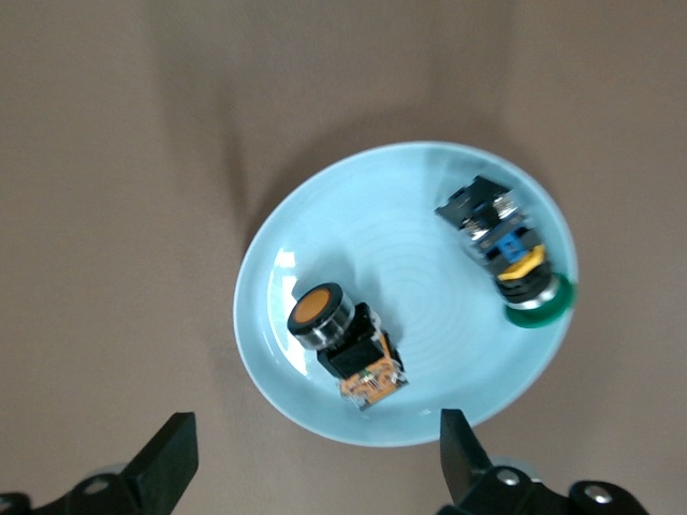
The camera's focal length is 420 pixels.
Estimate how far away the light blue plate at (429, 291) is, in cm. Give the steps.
Real size ≈ 18.2 cm
Opposite edges: (240, 353), (569, 234)
Size in pixels = √((569 - 240)² + (353 - 234)²) = 350 px
Depth = focal length · real size / size in pixels = 420 · 18.2 / 350 = 21.8 cm
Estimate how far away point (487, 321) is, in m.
0.250
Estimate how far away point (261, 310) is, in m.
0.229
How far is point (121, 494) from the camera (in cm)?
10.2
